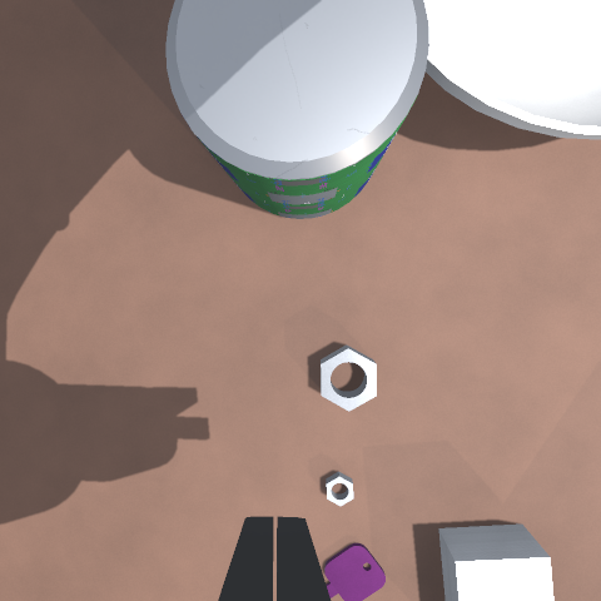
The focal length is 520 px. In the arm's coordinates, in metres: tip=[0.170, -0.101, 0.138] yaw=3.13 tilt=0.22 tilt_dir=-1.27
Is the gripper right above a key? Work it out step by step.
Key: pixel (353, 574)
Spot straight below the gripper: (291, 417)
Error right in the picture ≈ 0.032 m
Error up in the picture ≈ -0.077 m
Picture right, in the arm's axes = (cos(yaw), sin(yaw)) = (cos(3.13), sin(3.13)) = (-1.000, 0.012)
Picture up, in the arm's axes = (-sin(yaw), cos(yaw)) = (-0.012, -1.000)
Move = error right * picture right + error up * picture up = 0.032 * (-1.000, 0.012) + (-0.077) * (-0.012, -1.000) = (-0.031, 0.077) m
Goal = tip + move = (0.170, -0.101) + (-0.031, 0.077) = (0.139, -0.024) m
Length of the move = sqrt((-0.031)^2 + 0.077^2) = 0.083 m
Lined up (within 0.02 m)? 0.083 >= 0.02, so no
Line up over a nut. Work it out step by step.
Nut: pixel (357, 393)
Spot straight below the gripper: (291, 417)
Error right in the picture ≈ 0.032 m
Error up in the picture ≈ 0.015 m
Picture right, in the arm's axes = (cos(yaw), sin(yaw)) = (cos(3.13), sin(3.13)) = (-1.000, 0.012)
Picture up, in the arm's axes = (-sin(yaw), cos(yaw)) = (-0.012, -1.000)
Move = error right * picture right + error up * picture up = 0.032 * (-1.000, 0.012) + 0.015 * (-0.012, -1.000) = (-0.032, -0.015) m
Goal = tip + move = (0.170, -0.101) + (-0.032, -0.015) = (0.138, -0.116) m
Length of the move = sqrt((-0.032)^2 + (-0.015)^2) = 0.035 m
Lined up already (within 0.02 m)? 0.035 >= 0.02, so no
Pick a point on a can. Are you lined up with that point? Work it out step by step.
Can: pixel (297, 92)
Spot straight below the gripper: (291, 417)
Error right in the picture ≈ 0.006 m
Error up in the picture ≈ 0.121 m
Picture right, in the arm's axes = (cos(yaw), sin(yaw)) = (cos(3.13), sin(3.13)) = (-1.000, 0.012)
Picture up, in the arm's axes = (-sin(yaw), cos(yaw)) = (-0.012, -1.000)
Move = error right * picture right + error up * picture up = 0.006 * (-1.000, 0.012) + 0.121 * (-0.012, -1.000) = (-0.007, -0.121) m
Goal = tip + move = (0.170, -0.101) + (-0.007, -0.121) = (0.163, -0.222) m
Length of the move = sqrt((-0.007)^2 + (-0.121)^2) = 0.121 m
Lined up (within 0.02 m)? 0.121 >= 0.02, so no
